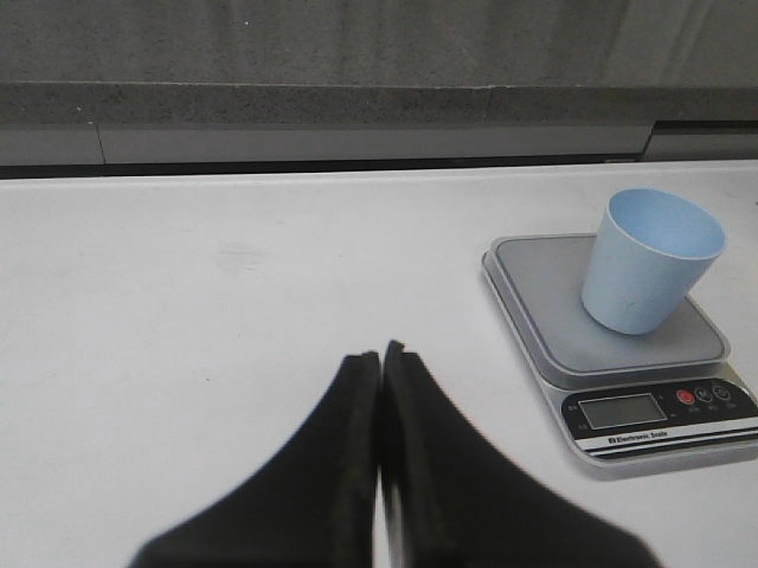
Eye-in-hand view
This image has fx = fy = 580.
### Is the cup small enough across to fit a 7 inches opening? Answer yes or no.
yes

